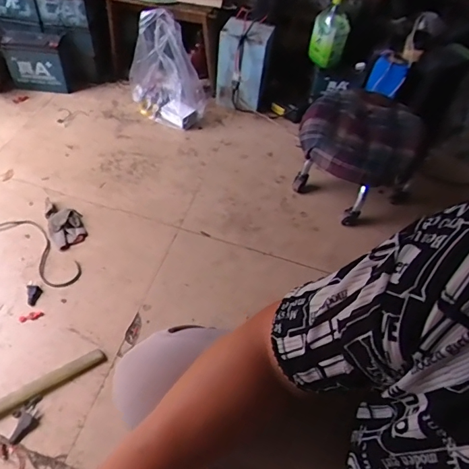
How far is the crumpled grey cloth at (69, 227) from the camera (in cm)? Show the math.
Edges: (46, 198), (83, 241)
Physical span ≈ 15.0 cm
Span in the image = √((83 − 46)² + (241 − 198)²) = 57 px
Focal length ≈ 430 px
Depth = focal length × physical span / span in the image = 430 × 15.0 / 57 = 113.2 cm
